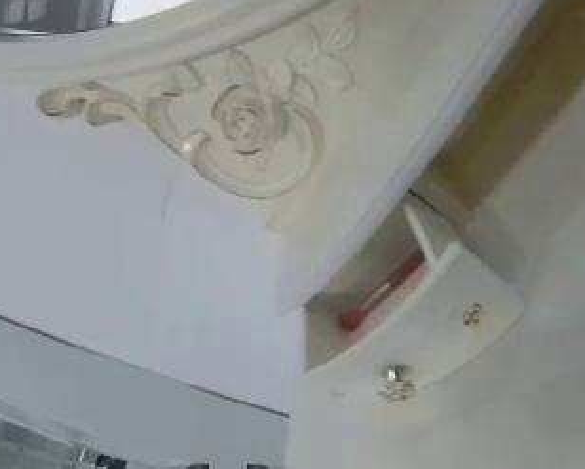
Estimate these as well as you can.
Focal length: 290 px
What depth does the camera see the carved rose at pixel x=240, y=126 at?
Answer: About 28.0cm from the camera.
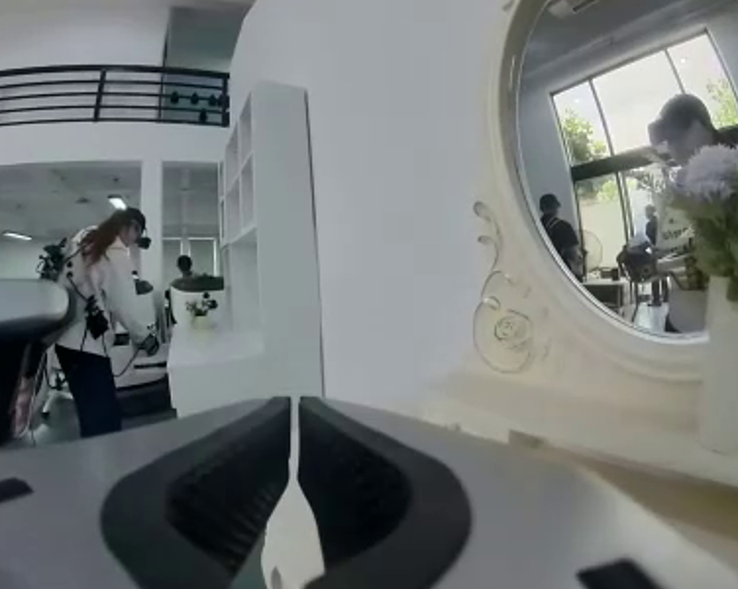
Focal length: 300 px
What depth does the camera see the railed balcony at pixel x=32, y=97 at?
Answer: About 143.3cm from the camera.
